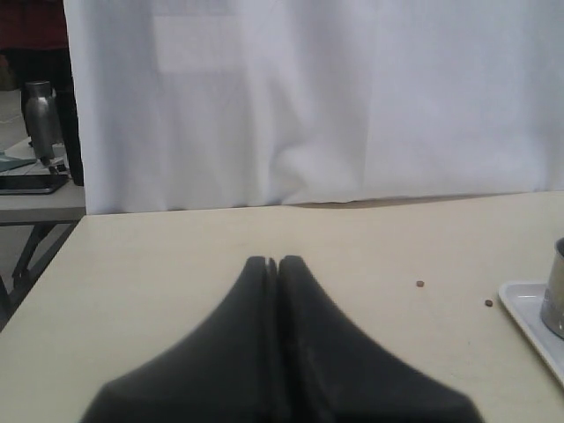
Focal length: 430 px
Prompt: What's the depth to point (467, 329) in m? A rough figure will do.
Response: 0.42 meters

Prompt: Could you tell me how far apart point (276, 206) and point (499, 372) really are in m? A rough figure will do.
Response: 0.40 meters

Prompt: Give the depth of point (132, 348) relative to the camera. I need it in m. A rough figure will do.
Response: 0.41 meters

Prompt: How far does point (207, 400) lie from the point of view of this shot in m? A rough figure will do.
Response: 0.05 meters

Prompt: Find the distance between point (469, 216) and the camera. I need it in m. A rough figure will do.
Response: 0.65 meters

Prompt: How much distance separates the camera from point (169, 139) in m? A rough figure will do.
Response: 0.64 meters

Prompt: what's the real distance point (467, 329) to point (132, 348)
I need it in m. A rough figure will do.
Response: 0.32 meters

